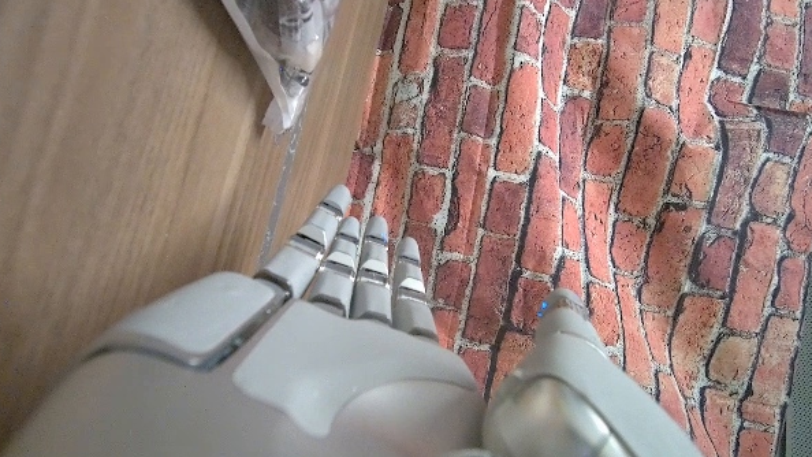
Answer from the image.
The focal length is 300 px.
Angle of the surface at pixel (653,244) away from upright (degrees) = 24 degrees
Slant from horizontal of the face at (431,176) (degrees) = 81 degrees
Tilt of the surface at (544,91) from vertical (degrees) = 32 degrees
